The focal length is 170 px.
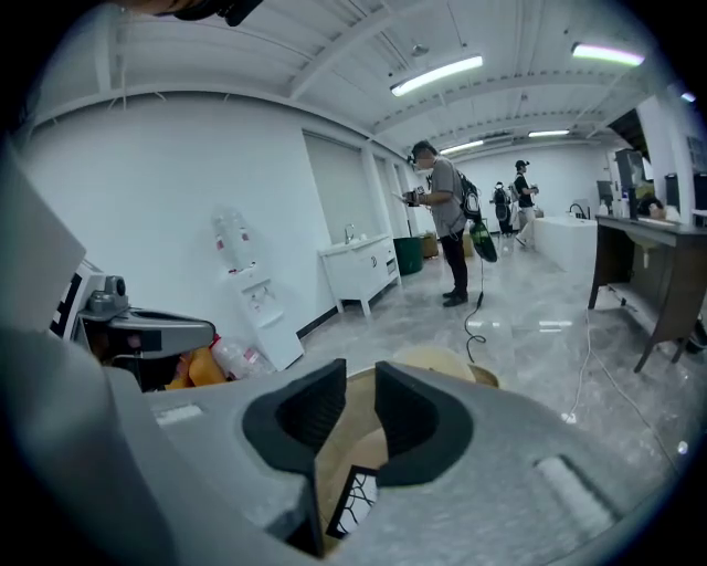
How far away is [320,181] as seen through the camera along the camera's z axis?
2.12 meters

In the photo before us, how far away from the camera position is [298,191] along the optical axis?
1704 mm

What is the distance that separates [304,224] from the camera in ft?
5.78

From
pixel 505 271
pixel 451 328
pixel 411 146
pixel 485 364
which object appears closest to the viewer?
pixel 485 364

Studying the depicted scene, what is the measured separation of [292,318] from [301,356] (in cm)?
41.0

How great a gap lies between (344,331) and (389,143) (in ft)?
13.33

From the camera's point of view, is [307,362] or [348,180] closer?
[307,362]

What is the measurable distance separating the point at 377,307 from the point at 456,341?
1023 mm

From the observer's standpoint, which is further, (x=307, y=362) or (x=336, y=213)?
(x=336, y=213)

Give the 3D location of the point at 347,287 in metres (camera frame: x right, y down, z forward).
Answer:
(-0.117, 0.121, 1.871)

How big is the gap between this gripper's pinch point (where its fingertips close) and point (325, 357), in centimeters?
138.7

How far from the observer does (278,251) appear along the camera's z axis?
1.54 meters

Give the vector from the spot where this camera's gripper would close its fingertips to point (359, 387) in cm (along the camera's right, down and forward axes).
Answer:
(1.3, 31.3, 39.0)

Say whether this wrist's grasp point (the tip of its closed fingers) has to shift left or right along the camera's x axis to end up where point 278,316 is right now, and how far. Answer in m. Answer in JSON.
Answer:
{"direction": "left", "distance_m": 0.618}

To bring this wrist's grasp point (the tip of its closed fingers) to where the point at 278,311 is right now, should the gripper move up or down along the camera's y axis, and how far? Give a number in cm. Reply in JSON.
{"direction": "down", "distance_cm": 21.8}

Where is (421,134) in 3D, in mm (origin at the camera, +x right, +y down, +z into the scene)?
(1499, -3375, 3090)

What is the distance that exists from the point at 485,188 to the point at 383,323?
5.13 meters

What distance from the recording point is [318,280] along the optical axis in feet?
6.25

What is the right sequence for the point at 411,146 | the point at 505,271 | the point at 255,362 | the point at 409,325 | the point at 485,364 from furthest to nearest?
the point at 411,146 > the point at 505,271 > the point at 409,325 > the point at 255,362 > the point at 485,364

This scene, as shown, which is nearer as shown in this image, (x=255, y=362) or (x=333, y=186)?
(x=255, y=362)

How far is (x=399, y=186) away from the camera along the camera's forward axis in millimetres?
3854

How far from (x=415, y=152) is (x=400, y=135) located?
2.76m

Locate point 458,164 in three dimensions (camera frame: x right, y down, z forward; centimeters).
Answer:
(304.5, -340.9, 401.5)

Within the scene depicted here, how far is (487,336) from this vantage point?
3.353ft

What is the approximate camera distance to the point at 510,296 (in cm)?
135.3

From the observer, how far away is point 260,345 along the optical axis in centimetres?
113.5

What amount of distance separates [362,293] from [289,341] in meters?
0.86
